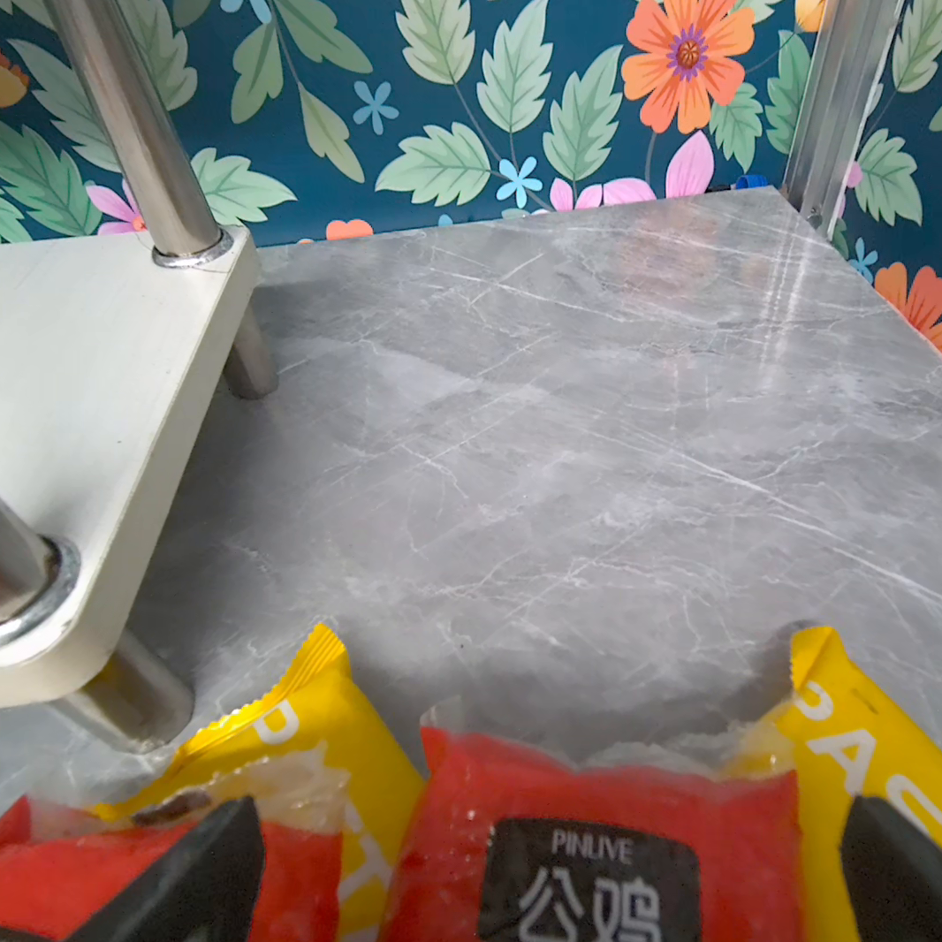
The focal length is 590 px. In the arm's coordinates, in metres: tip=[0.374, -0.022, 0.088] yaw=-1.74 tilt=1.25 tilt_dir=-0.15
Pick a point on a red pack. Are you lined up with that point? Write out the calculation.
Red pack: at (597, 894)
Where the gripper would land, going straight down: (547, 873)
Error right in the image: about 0.010 m
Error up in the image: about -0.003 m
Image right, in the arm's axes = (cos(yaw), sin(yaw)) = (cos(-1.74), sin(-1.74)) = (-0.168, -0.986)
Image up, in the arm's axes = (-sin(yaw), cos(yaw)) = (0.986, -0.168)
Move = error right * image right + error up * image up = 0.010 * (-0.168, -0.986) + (-0.003) * (0.986, -0.168) = (-0.005, -0.009) m
New position = tip + move = (0.374, -0.022) + (-0.005, -0.009) = (0.369, -0.031) m
Distance to move = sqrt((-0.005)^2 + (-0.009)^2) = 0.010 m
Lined up (within 0.02 m)? 0.010 < 0.02, so yes
